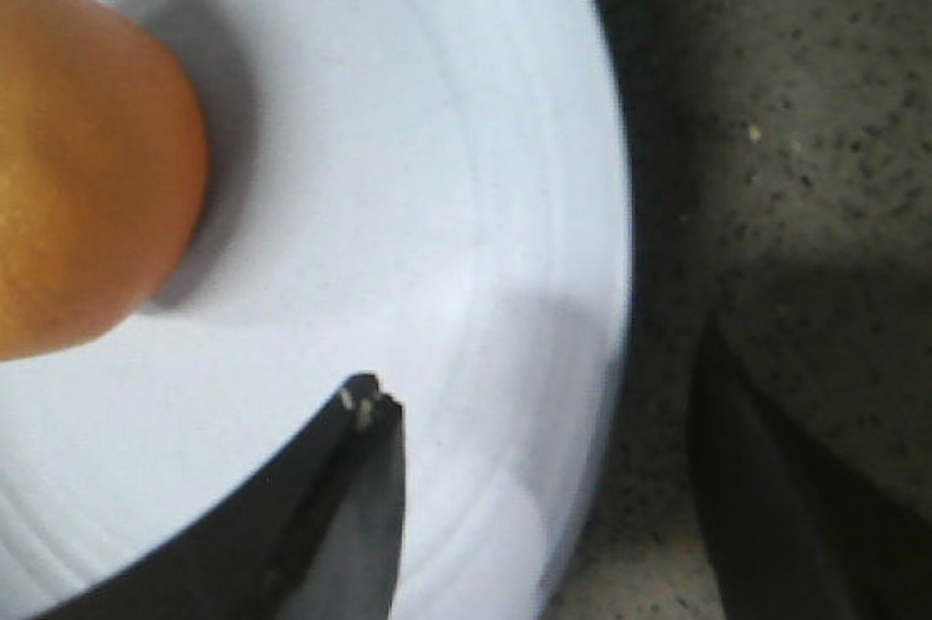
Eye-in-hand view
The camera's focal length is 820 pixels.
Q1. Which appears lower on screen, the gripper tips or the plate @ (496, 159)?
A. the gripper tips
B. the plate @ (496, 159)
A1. A

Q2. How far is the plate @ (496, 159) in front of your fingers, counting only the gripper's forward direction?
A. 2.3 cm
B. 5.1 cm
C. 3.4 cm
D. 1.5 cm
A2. B

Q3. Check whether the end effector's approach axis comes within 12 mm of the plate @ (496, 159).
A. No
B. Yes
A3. A

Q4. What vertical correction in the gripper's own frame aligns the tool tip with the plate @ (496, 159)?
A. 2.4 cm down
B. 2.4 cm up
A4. B

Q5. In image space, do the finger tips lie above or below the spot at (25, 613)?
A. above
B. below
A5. A

